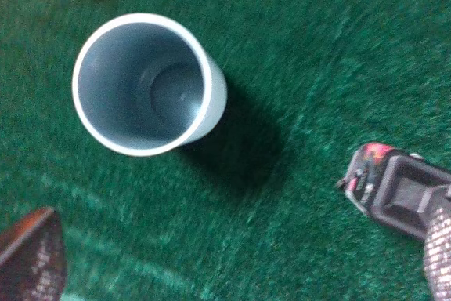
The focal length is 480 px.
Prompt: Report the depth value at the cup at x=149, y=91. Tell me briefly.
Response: Seen from the camera, the cup at x=149, y=91 lies at a depth of 34.8 centimetres.

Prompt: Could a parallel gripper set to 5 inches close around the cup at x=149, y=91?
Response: Yep

